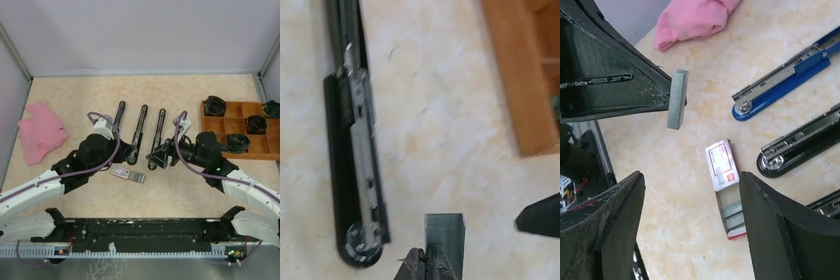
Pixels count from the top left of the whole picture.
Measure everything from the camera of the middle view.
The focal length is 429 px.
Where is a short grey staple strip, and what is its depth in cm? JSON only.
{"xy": [443, 236], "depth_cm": 13.6}
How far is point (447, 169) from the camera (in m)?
0.39
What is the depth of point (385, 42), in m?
0.38
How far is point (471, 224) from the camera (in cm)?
39.9
